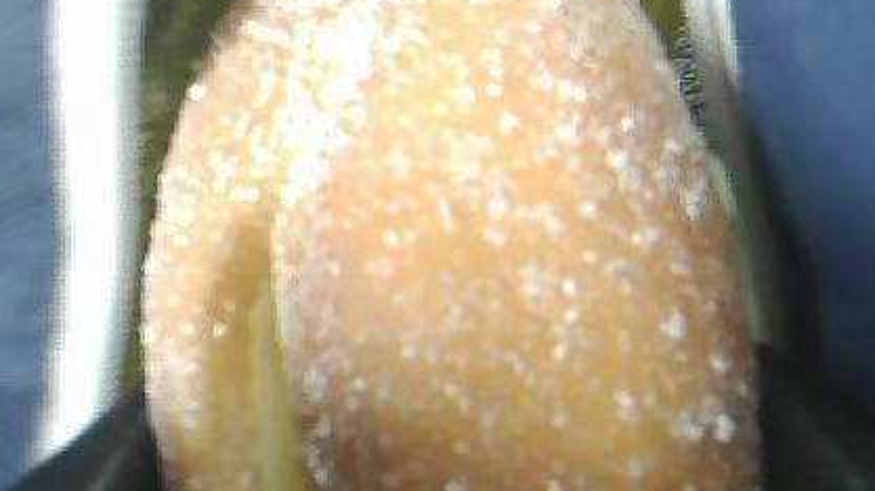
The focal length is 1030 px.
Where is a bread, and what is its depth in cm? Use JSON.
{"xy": [450, 347], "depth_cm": 8.1}
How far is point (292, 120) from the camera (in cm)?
8.5
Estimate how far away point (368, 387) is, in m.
0.082
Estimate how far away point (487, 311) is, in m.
0.081
